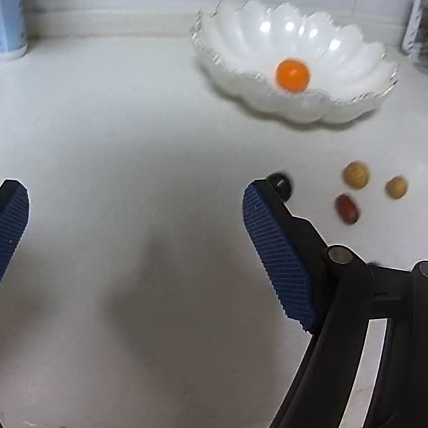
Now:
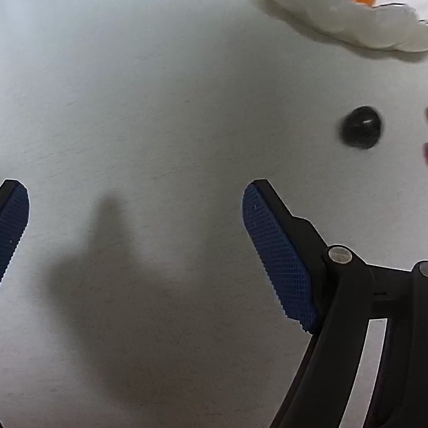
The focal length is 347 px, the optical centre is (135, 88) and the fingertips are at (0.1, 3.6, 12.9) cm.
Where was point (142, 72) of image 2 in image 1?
[112, 144]
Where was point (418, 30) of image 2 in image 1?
[334, 108]
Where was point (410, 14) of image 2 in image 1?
[324, 97]
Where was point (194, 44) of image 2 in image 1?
[153, 123]
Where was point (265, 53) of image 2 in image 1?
[208, 129]
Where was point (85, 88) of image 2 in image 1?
[67, 156]
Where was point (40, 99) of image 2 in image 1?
[32, 163]
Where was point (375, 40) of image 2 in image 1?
[302, 117]
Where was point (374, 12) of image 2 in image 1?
[295, 97]
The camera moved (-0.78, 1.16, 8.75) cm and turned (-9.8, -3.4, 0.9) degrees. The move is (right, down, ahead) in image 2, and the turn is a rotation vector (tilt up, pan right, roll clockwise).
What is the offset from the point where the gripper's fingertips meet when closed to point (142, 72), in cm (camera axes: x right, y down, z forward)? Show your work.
Same point in image 1: (112, 144)
Lens distortion: too large to triangulate
Estimated depth ~ 26.2 cm
Right of the camera = (x - centre x) * depth / focal length = (142 - 135) * 26.2 / 347 = 0.5 cm
Down from the camera = (y - centre y) * depth / focal length = (72 - 88) * 26.2 / 347 = -1.2 cm
From the fingertips = (right, down, depth) - fingertips = (0.5, -1.2, 26.2) - (0.1, 3.6, 12.9) = (0.4, -4.8, 13.3) cm
Between the fingers? no
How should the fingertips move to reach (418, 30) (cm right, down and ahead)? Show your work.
Same point in image 1: (334, 108)
Lens distortion: too large to triangulate
Estimated depth ~ 20.6 cm
Right of the camera ~ 22.7 cm
Down from the camera ~ -4.6 cm
From the fingertips = (right, down, depth) - fingertips = (22.7, -4.6, 20.6) - (0.1, 3.6, 12.9) = (22.6, -8.2, 7.7) cm
Between the fingers? no
